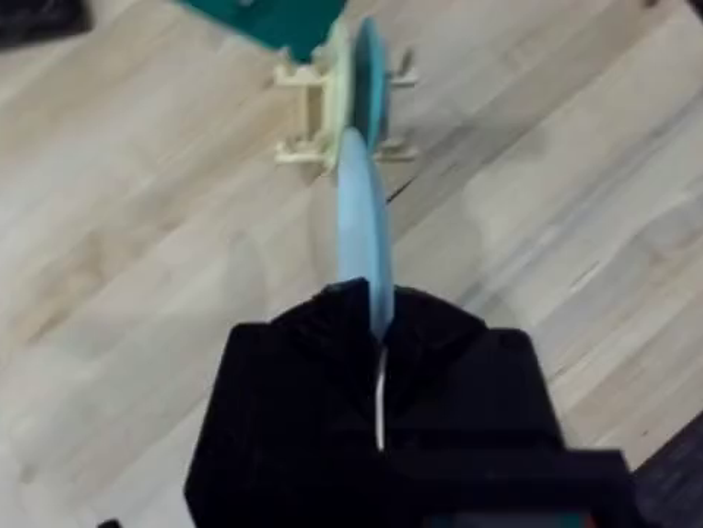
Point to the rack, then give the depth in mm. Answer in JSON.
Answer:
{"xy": [322, 101], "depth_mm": 489}

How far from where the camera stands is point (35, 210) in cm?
49.1

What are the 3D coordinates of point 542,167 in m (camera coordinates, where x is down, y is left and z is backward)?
(-0.090, -0.180, -0.495)

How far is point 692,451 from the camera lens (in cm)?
142.1

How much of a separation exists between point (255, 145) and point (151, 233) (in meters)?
0.12

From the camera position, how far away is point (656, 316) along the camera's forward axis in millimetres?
498

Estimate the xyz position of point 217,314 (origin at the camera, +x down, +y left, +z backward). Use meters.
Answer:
(0.046, 0.121, -0.493)

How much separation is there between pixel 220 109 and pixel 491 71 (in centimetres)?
25.3

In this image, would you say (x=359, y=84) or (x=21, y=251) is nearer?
(x=359, y=84)

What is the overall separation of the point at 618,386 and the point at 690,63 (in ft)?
1.03

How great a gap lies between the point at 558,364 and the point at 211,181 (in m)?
0.36

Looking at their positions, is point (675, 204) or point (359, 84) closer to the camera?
point (359, 84)

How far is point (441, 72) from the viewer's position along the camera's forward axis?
49.3 centimetres

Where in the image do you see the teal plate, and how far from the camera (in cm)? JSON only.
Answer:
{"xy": [371, 74], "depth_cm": 38.3}

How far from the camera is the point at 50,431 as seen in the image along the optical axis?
49.3 centimetres

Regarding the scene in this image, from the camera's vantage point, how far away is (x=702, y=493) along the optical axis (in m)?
1.43

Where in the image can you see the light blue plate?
[362,220]

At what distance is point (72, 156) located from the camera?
1.609ft

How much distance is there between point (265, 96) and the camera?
0.49 m
